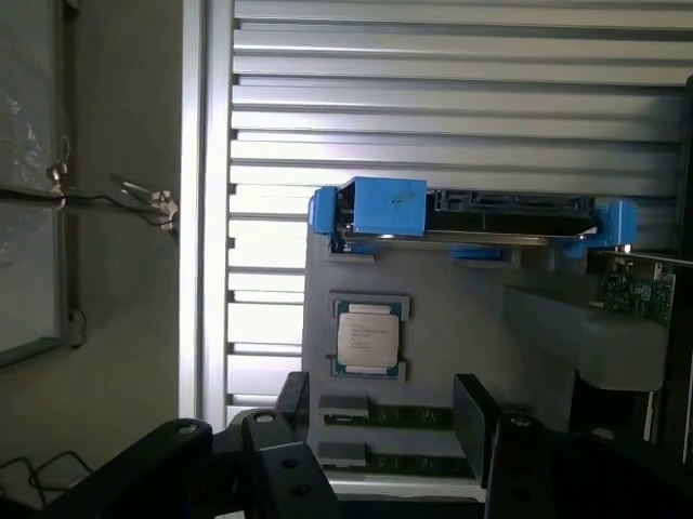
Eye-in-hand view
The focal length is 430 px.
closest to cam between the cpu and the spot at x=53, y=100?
The cpu
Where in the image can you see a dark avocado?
Can't see any dark avocado
